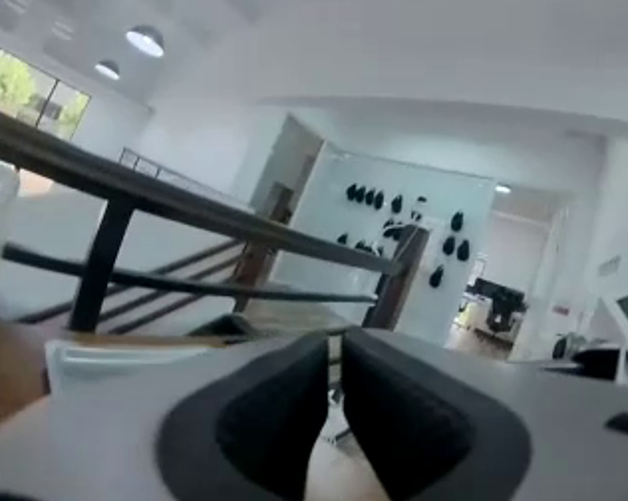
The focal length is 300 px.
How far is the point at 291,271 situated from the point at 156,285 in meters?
3.799

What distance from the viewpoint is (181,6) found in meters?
3.239

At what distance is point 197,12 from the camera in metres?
3.342

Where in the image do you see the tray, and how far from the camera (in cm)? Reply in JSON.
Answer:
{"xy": [124, 360], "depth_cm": 45.5}

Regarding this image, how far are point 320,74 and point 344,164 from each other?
211.0 cm

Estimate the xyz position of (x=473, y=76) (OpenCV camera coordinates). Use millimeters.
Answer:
(1097, -1144, 1641)

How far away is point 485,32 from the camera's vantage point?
160.0 centimetres

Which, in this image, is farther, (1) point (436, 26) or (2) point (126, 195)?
(1) point (436, 26)

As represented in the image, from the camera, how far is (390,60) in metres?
2.063

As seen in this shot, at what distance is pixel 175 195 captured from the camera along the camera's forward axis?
0.649m

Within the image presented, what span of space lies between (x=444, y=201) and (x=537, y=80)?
233.3 cm

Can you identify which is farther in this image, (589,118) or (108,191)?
(589,118)

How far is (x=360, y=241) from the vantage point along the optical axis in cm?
422.6

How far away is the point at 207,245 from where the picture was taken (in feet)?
8.028

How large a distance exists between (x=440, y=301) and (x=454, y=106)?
247.3 cm

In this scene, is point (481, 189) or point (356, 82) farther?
point (481, 189)

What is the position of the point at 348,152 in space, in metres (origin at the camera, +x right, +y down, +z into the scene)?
(0.551, -1.553, 4.546)

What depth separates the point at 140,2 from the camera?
10.410ft
